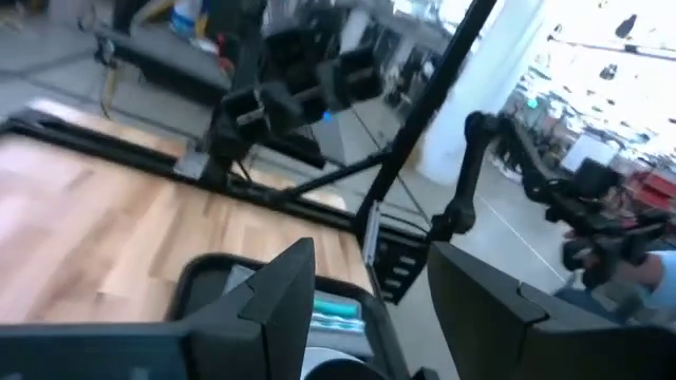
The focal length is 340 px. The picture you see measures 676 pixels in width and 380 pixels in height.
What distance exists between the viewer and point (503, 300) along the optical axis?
6.6 centimetres

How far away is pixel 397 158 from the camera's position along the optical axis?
0.809 metres

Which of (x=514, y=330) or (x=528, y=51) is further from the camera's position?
(x=528, y=51)

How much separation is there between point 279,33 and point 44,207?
18.20 inches

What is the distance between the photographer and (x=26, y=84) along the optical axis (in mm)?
2624

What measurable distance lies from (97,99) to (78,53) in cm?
119.2

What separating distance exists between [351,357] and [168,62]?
99.0 centimetres

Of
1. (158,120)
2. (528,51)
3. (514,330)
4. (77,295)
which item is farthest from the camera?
(528,51)

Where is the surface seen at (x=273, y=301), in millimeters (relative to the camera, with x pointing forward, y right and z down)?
(65, -13, 21)

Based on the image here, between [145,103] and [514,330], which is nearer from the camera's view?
[514,330]

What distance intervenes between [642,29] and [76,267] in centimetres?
608.7

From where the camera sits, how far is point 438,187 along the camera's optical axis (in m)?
4.872

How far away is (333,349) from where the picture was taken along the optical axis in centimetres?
50.2

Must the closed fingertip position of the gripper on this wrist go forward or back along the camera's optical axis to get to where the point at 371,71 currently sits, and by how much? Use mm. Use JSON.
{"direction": "forward", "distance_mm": 293}

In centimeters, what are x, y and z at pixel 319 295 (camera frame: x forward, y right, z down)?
(61.1, -3.8, 18.0)

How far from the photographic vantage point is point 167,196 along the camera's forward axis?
680 mm

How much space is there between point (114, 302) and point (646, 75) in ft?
19.211

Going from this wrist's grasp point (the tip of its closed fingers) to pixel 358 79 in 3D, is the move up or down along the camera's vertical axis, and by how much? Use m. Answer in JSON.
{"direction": "up", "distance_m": 0.156}

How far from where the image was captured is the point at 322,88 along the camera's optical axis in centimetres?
39.7

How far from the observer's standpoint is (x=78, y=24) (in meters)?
4.172

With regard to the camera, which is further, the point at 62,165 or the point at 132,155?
the point at 132,155

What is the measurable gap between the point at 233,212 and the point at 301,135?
20.24 inches

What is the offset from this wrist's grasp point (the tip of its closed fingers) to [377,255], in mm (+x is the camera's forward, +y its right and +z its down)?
(837, 91, 152)

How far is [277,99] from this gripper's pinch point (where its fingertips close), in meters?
0.306

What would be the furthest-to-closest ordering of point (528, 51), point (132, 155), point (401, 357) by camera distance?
1. point (528, 51)
2. point (132, 155)
3. point (401, 357)

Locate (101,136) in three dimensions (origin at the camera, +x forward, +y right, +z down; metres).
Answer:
(0.739, -0.521, -0.125)

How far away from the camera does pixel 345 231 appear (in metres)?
0.880
